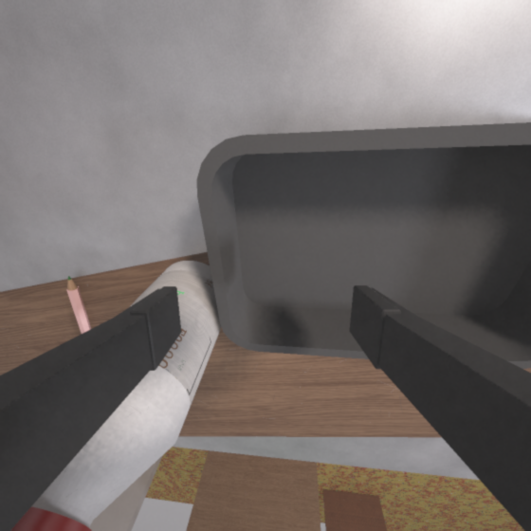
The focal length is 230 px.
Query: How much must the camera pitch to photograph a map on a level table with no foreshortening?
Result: 30 deg
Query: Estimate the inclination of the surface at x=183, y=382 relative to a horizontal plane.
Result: 89 deg
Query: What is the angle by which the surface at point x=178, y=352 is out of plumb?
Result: 0 deg
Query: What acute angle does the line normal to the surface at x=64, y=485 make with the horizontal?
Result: 31 deg
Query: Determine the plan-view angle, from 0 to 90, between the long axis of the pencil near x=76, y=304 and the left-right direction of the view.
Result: 80 deg
